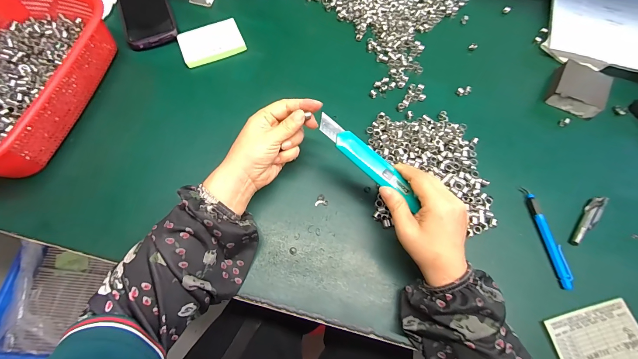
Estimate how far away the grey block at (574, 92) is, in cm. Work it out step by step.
Edge pixels: (552, 79), (607, 101)
Real span parallel to the image plane ≈ 9.1 cm
Span in the image = sqrt((607 - 552)^2 + (101 - 79)^2) = 59 px
Focal length ≈ 290 px
Depth = focal length * real span / span in the image = 290 * 9.1 / 59 = 44.7 cm
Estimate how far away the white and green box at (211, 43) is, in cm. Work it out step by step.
Edge pixels: (181, 52), (240, 33)
Real span parallel to the image plane ≈ 10.0 cm
Span in the image = sqrt((240 - 181)^2 + (52 - 33)^2) = 62 px
Depth = focal length * real span / span in the image = 290 * 10.0 / 62 = 46.8 cm
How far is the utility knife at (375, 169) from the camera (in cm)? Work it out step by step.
Edge pixels: (320, 120), (420, 207)
Real span parallel to the image plane ≈ 14.3 cm
Span in the image = sqrt((420 - 320)^2 + (207 - 120)^2) = 133 px
Depth = focal length * real span / span in the image = 290 * 14.3 / 133 = 31.2 cm
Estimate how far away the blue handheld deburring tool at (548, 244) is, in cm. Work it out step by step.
Edge pixels: (527, 189), (569, 289)
Real span parallel to the image plane ≈ 13.5 cm
Span in the image = sqrt((569 - 527)^2 + (289 - 189)^2) = 108 px
Depth = focal length * real span / span in the image = 290 * 13.5 / 108 = 36.2 cm
